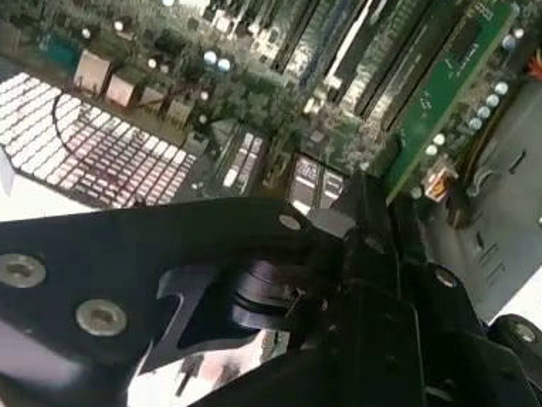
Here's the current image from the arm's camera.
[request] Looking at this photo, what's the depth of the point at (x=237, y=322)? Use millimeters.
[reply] About 112 mm
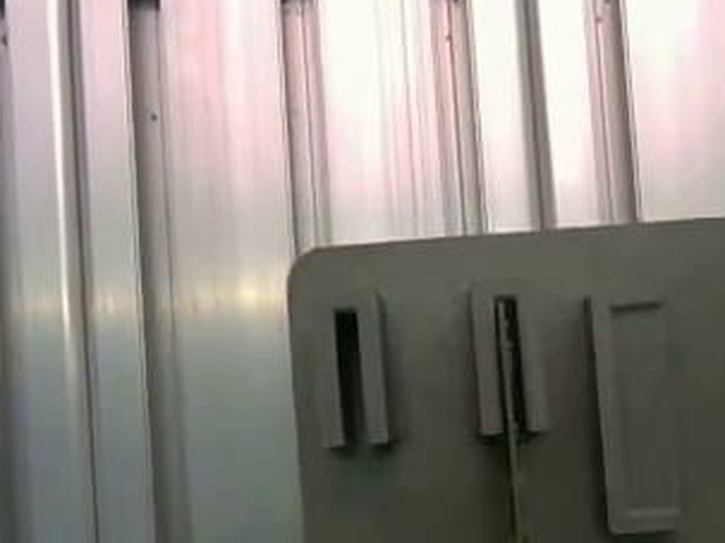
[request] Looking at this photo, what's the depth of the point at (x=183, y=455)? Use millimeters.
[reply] About 243 mm
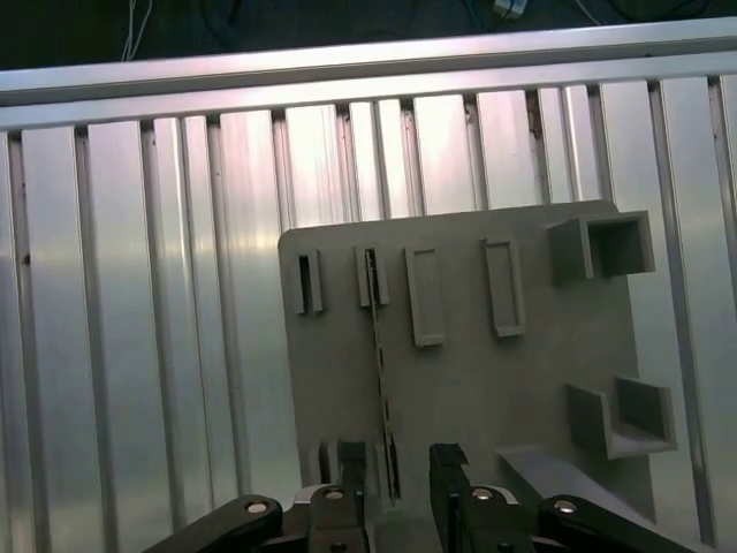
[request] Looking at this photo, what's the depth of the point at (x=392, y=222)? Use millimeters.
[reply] About 271 mm
